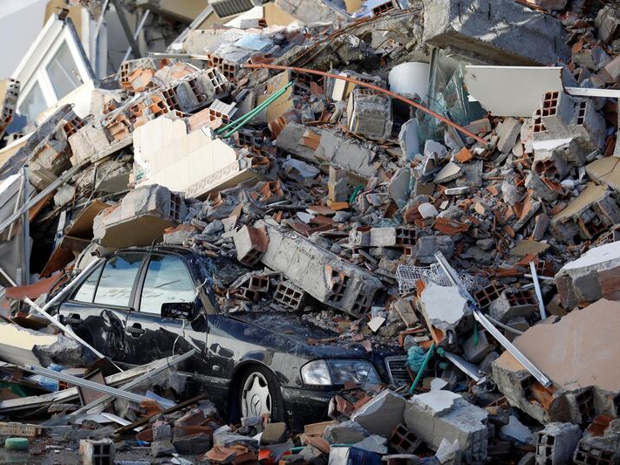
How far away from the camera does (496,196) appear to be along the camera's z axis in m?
9.29

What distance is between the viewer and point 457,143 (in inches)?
408

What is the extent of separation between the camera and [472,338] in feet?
24.5

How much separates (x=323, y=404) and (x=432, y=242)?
94.6 inches

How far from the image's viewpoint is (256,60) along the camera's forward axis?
1266 centimetres

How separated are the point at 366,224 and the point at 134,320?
8.68ft

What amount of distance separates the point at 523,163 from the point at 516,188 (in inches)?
15.9

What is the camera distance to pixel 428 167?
986 cm

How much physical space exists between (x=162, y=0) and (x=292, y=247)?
14.0m

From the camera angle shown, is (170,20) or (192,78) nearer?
(192,78)

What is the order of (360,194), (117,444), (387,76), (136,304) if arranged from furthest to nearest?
(387,76), (360,194), (136,304), (117,444)

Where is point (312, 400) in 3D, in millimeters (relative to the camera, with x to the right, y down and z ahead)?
(19, 1195, 6637)

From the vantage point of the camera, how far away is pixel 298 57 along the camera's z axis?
40.0 ft

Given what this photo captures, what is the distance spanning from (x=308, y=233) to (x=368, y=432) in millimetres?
3171

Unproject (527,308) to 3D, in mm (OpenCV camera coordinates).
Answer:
(1781, 622, 7651)

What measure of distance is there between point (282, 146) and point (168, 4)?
1151 centimetres

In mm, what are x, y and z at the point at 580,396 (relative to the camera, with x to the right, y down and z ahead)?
(1831, 1110, 6314)

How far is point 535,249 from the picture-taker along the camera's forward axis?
28.3 feet

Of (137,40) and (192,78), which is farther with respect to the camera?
(137,40)

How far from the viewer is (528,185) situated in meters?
9.09

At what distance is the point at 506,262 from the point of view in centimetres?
859

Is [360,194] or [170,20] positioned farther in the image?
[170,20]

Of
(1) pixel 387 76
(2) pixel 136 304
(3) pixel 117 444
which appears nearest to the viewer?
(3) pixel 117 444
